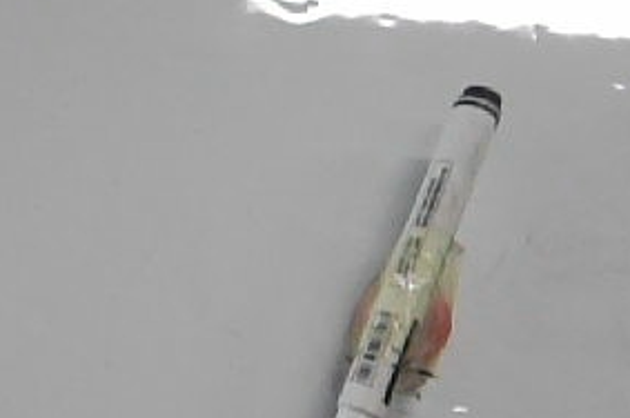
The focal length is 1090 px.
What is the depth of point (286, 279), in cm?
35.0
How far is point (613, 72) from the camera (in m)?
0.380
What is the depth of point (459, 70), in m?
0.374
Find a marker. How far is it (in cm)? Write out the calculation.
Location: (404, 314)
Edges: (374, 284), (452, 302)
Size in the image = √((452 − 374)² + (302 − 284)²) = 80 px
Real size ≈ 2.4 cm
Depth = focal length × real size ÷ size in the image = 1090 × 2.4 ÷ 80 = 32.7 cm
